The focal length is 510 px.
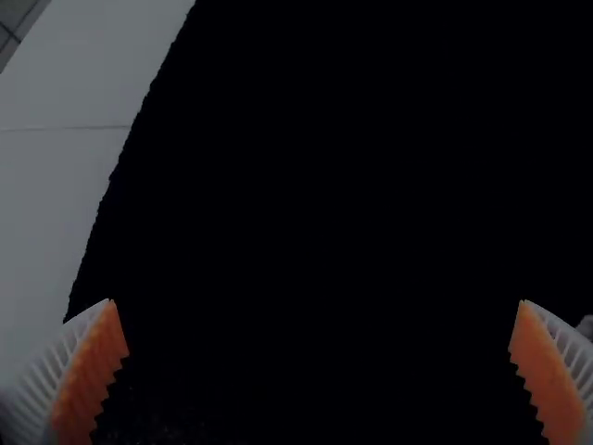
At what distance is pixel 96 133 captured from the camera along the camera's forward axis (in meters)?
0.32

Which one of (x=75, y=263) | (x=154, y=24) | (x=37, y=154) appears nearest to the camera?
(x=75, y=263)

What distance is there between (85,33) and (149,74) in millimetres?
113

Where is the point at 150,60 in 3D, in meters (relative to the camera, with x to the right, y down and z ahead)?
(-0.131, -0.130, 0.348)

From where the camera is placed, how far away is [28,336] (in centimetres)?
24.6

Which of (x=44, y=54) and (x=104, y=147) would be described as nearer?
(x=104, y=147)

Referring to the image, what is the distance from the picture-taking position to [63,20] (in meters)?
0.40

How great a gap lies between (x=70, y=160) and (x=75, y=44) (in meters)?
0.14

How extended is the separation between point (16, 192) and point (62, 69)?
0.403ft

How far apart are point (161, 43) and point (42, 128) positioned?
0.380 ft

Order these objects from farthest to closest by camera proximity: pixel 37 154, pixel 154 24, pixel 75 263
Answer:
pixel 154 24 → pixel 37 154 → pixel 75 263

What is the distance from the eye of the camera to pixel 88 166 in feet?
0.99

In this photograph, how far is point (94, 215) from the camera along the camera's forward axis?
0.28m

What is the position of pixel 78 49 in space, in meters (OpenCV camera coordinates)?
(-0.213, -0.158, 0.368)

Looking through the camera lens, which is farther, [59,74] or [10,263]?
[59,74]

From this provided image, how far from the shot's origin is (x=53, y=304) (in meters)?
0.26

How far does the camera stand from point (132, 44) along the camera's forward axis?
1.185 feet

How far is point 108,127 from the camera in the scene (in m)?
0.32

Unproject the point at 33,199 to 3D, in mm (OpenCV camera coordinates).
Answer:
(-197, -22, 294)

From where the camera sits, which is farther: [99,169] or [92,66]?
[92,66]

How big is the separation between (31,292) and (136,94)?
6.24 inches

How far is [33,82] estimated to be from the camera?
13.99 inches
